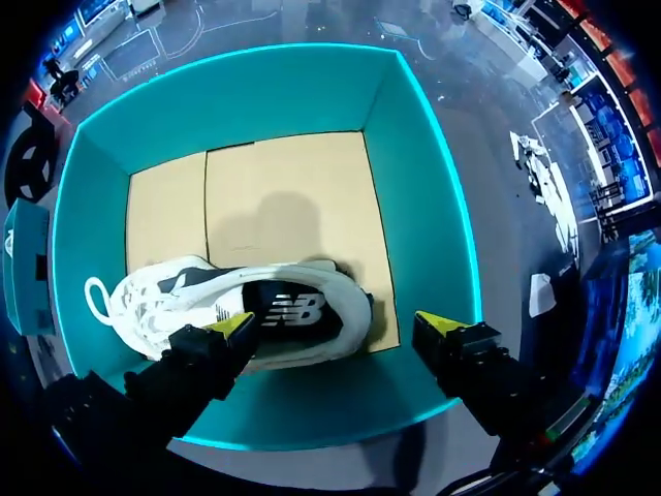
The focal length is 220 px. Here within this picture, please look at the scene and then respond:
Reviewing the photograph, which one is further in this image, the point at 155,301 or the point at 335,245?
the point at 335,245

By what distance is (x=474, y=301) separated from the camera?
11.8 centimetres

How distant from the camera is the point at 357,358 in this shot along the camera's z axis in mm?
226

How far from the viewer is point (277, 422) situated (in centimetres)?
11.2

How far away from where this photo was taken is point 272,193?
0.24 m

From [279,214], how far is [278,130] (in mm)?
105

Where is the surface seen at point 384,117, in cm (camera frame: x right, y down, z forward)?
(5.2, -12.7, 20.3)

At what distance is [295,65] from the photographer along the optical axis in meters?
0.15

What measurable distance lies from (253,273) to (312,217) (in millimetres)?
121

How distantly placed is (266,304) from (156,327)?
10.5cm

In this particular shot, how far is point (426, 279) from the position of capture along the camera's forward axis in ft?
0.58

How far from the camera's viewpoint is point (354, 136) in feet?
0.90

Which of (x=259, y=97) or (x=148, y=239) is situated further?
(x=148, y=239)

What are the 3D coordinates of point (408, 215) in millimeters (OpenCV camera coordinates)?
(68, -21, 196)

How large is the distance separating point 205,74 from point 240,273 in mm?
177

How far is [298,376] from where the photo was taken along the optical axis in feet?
0.63

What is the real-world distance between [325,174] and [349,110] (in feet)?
0.28

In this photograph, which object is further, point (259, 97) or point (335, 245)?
point (335, 245)

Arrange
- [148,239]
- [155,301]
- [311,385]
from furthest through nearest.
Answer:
[148,239] > [311,385] > [155,301]

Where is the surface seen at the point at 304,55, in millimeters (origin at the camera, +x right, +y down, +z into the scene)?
(-27, -158, 140)

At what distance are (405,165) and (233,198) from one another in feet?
0.63

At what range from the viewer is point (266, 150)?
0.25 metres

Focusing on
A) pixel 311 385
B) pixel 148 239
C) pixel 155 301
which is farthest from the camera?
pixel 148 239
